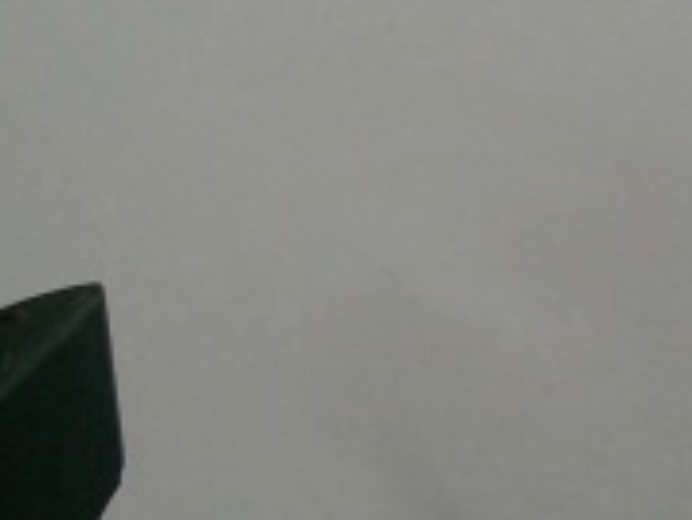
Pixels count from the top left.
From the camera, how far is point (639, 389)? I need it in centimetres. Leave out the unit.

19.5

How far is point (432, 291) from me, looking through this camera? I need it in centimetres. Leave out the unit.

22.2

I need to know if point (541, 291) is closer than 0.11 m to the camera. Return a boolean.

False

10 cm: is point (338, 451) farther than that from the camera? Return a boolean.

True

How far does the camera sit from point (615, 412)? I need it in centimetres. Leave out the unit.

19.2

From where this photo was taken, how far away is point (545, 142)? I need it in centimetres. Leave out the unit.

24.3

